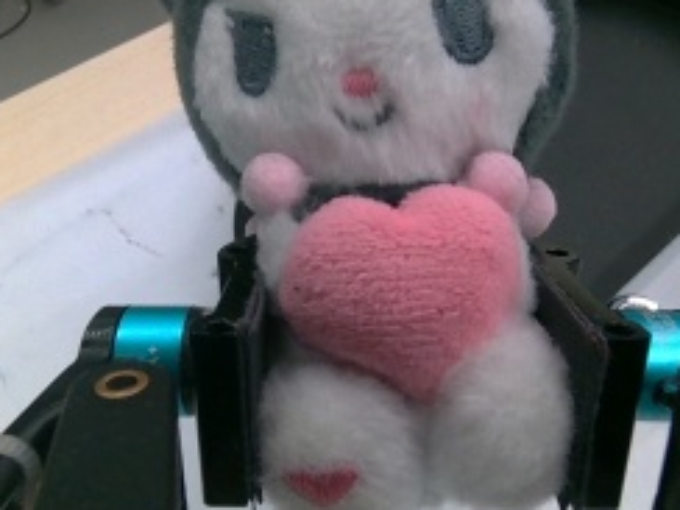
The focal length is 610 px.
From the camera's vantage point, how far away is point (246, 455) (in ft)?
0.257

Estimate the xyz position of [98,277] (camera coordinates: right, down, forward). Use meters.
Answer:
(-0.103, 0.009, 0.256)

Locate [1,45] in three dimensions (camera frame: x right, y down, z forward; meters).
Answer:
(-0.715, -0.441, 1.260)

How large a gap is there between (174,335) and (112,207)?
0.210 m

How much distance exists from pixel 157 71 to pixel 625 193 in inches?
10.15

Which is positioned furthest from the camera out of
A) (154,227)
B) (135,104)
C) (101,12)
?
(101,12)

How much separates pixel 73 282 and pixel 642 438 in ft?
0.767

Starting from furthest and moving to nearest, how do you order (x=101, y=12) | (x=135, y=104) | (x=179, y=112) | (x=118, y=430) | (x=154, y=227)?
(x=101, y=12) → (x=135, y=104) → (x=179, y=112) → (x=154, y=227) → (x=118, y=430)

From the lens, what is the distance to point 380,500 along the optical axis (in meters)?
0.075

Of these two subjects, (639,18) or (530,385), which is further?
(639,18)

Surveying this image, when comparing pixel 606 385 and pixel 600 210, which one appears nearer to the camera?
pixel 606 385

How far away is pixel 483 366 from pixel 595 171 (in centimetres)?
24.1

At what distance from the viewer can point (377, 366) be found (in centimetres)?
7.5

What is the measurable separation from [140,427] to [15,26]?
1.491 meters

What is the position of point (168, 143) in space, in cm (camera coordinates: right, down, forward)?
(-8.4, -5.4, 29.4)

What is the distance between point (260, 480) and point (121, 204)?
8.69 inches

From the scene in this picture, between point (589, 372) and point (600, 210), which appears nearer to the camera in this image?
point (589, 372)

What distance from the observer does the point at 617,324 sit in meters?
0.078

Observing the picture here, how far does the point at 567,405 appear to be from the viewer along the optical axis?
0.257 ft

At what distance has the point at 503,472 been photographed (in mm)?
75

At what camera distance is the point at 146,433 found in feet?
0.205

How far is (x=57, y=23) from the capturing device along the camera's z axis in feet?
4.263

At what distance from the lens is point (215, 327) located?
7.9cm
